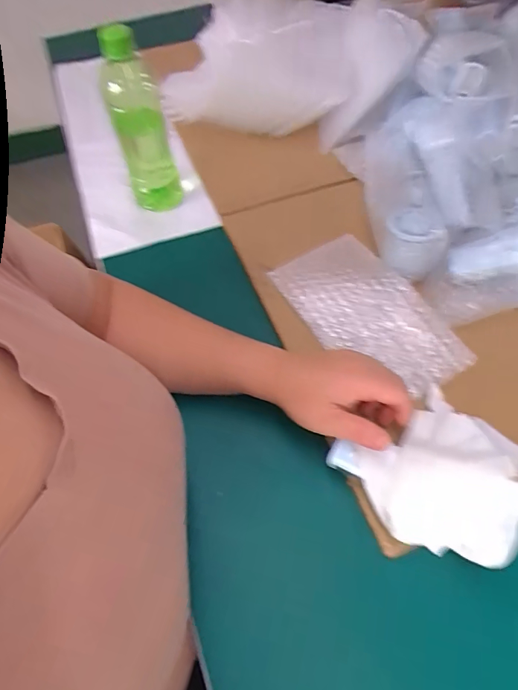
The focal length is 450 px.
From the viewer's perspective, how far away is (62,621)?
0.225 metres

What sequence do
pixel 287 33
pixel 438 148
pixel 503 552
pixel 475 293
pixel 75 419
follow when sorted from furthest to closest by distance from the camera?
pixel 287 33 > pixel 438 148 > pixel 475 293 > pixel 503 552 > pixel 75 419

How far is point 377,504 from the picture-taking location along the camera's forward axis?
38.6cm

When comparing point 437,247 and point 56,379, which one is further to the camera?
point 437,247

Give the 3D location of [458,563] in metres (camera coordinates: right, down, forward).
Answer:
(0.185, 0.203, 0.416)

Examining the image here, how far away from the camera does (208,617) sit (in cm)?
44.3

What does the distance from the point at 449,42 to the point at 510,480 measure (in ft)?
1.693

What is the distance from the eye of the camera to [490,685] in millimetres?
380

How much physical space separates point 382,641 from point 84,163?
0.705 m

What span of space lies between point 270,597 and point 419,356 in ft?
0.936

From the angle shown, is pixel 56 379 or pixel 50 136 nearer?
pixel 56 379

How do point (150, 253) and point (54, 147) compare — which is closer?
point (150, 253)

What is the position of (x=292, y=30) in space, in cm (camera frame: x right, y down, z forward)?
(4.7, -44.5, 63.3)

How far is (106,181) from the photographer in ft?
2.111

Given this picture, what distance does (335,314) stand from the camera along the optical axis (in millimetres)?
489

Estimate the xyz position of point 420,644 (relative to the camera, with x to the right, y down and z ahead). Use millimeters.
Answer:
(146, 272, 406)

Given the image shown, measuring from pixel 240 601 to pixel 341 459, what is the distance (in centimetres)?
18.4

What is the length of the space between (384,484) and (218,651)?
0.761ft

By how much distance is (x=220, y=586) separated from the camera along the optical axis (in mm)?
453

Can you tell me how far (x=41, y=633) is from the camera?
0.708 ft

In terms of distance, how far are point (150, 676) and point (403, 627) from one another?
10.13 inches

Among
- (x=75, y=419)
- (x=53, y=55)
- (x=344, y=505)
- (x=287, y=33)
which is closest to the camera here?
(x=75, y=419)

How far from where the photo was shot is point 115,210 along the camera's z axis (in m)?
0.607
